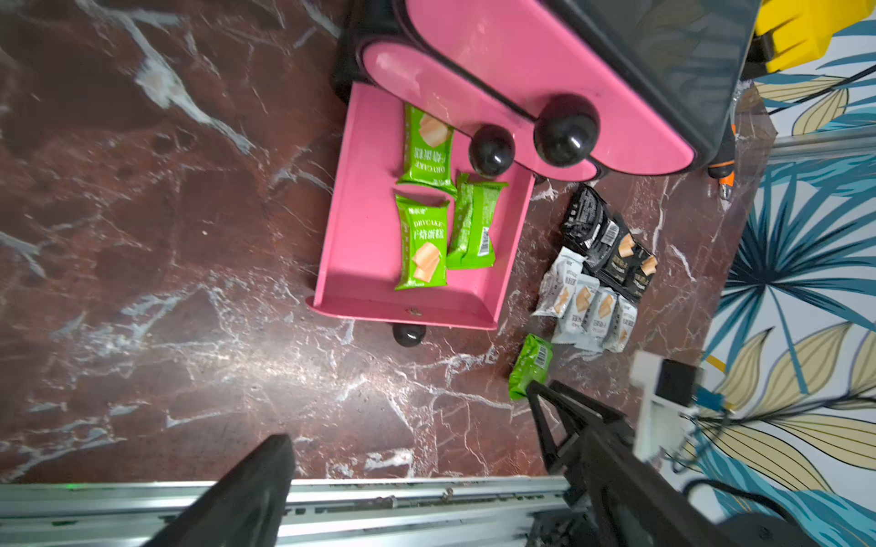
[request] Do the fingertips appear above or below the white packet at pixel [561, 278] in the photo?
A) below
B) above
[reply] A
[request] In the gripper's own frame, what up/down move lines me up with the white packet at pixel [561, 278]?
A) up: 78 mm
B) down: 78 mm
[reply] B
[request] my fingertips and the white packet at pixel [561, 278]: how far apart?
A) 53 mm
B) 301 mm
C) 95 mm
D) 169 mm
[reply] B
